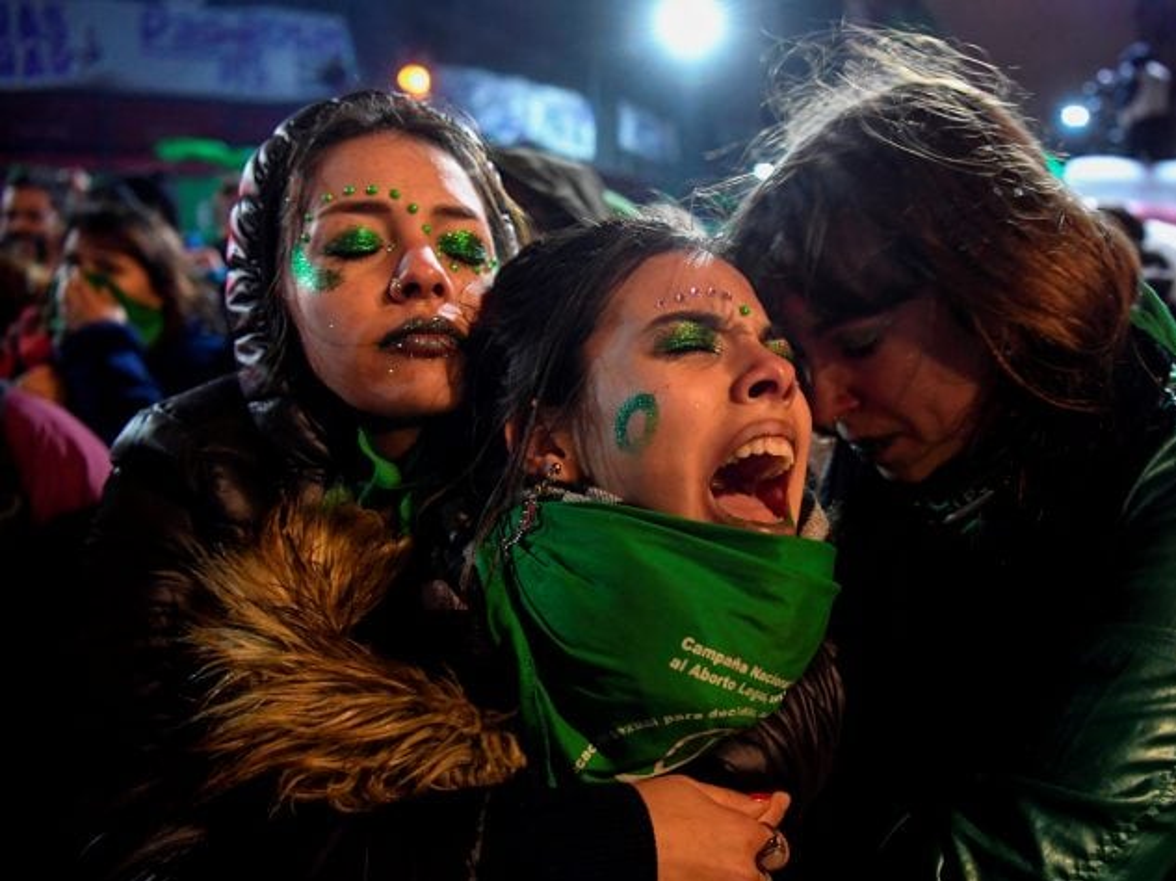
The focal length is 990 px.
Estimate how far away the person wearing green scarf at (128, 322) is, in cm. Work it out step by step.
Edges: (79, 207), (186, 390)
Actual size ≈ 29.7 cm
Size in pixels = √((186 - 79)² + (390 - 207)²) = 212 px
Distance from the camera = focal length · actual size / size in pixels = 990 · 29.7 / 212 = 138.7 cm
